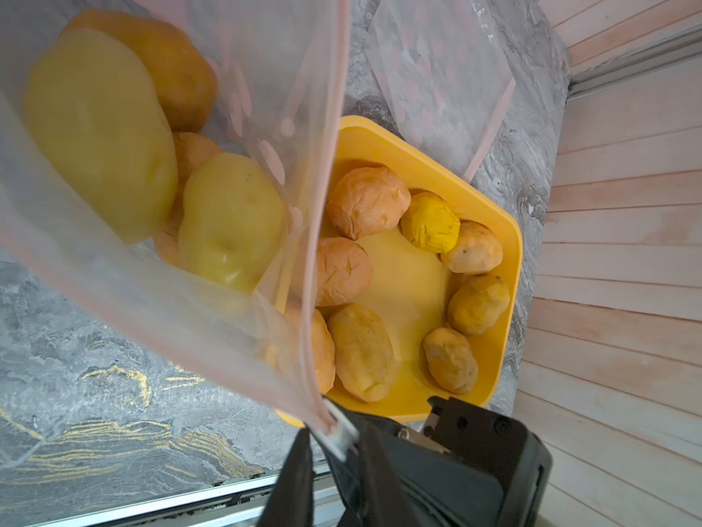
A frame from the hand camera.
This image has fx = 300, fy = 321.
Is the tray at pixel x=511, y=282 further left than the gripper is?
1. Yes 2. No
2
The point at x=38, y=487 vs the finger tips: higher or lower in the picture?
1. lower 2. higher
1
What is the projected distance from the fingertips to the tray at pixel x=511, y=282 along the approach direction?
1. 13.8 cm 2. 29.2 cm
2
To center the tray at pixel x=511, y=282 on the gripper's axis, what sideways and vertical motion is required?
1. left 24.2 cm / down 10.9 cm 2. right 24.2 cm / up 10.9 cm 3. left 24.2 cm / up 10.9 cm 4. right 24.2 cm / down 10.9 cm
4
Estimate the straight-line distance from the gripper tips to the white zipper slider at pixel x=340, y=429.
0.5 cm
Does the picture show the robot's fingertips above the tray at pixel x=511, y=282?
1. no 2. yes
1
